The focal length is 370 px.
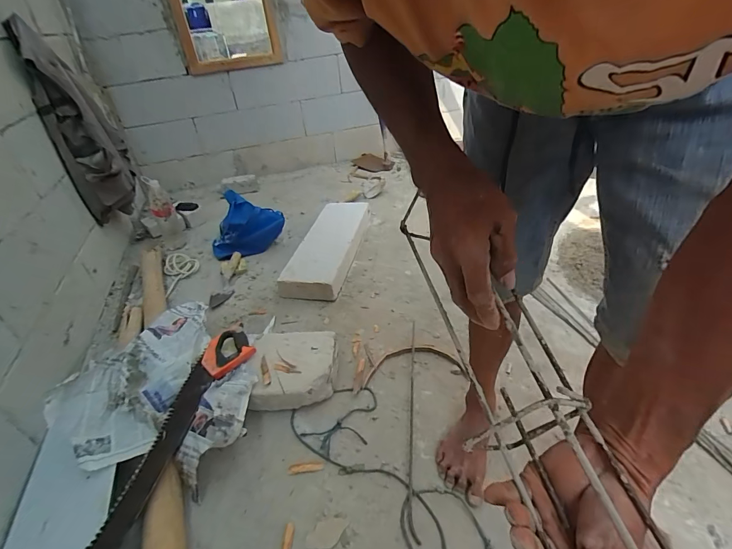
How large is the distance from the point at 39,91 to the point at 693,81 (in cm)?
176.9

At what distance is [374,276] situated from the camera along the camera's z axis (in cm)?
136.0

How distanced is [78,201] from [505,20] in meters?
1.655

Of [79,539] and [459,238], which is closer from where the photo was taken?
[459,238]

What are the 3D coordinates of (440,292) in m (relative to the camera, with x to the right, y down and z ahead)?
(0.247, 0.059, 1.236)

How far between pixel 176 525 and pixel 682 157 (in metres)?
0.968

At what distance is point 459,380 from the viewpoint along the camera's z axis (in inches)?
37.99

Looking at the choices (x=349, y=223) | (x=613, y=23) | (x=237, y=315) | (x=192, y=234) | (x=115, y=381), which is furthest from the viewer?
(x=192, y=234)

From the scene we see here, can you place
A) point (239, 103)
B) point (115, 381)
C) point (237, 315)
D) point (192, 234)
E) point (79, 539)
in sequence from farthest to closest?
1. point (239, 103)
2. point (192, 234)
3. point (237, 315)
4. point (115, 381)
5. point (79, 539)

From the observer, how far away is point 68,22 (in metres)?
1.706

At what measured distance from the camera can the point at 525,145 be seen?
527 mm

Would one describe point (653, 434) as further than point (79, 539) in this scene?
No

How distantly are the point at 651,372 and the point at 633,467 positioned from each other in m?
0.073

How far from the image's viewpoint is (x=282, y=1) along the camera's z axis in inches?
75.94

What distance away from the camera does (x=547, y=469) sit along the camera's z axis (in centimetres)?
30.2

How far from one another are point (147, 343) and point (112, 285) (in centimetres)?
68.0

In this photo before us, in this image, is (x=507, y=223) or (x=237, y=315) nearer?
(x=507, y=223)

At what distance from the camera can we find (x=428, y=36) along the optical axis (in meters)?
0.276

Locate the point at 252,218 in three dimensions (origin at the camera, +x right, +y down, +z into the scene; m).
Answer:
(-0.476, -0.233, 1.512)

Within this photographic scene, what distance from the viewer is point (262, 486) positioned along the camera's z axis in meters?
0.782

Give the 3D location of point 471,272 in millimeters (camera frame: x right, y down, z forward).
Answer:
(86, -2, 306)

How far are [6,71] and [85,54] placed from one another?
756 mm

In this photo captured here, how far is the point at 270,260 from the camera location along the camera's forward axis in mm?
1512
